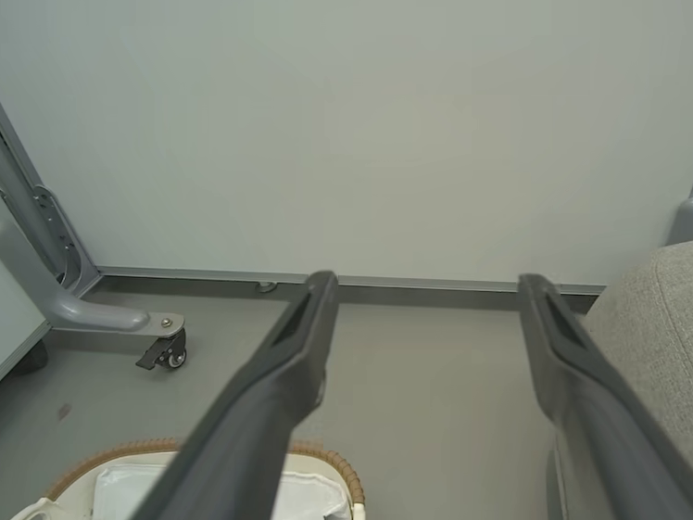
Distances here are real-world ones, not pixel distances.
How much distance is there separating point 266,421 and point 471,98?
530 mm

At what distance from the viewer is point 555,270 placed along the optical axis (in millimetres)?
650

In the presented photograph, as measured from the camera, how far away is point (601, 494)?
6.1cm

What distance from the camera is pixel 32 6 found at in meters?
0.590

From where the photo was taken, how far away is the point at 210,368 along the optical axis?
29.24 inches

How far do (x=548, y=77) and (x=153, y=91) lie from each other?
501 mm

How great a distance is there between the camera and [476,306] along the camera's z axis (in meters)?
0.754

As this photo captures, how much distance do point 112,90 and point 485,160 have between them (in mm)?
503

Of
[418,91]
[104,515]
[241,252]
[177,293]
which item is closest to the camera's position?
[104,515]

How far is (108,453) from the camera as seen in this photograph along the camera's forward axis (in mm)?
467

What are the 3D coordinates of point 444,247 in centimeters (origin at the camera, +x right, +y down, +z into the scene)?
(14.7, -1.8, 67.0)

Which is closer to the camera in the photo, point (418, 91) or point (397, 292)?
point (418, 91)

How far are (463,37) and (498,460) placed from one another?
0.502 m

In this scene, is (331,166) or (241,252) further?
(241,252)

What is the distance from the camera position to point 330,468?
42.9cm

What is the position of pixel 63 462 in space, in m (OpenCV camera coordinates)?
(-0.373, 0.268, 0.653)

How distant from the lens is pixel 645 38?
0.444 metres

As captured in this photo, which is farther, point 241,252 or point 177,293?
point 177,293

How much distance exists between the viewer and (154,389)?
0.725 m

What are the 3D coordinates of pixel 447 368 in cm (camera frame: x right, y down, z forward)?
(14.9, 16.1, 66.3)

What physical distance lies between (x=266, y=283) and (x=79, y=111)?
38.4 cm

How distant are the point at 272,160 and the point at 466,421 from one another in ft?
1.446

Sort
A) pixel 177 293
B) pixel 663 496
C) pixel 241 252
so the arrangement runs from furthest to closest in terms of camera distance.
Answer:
1. pixel 177 293
2. pixel 241 252
3. pixel 663 496
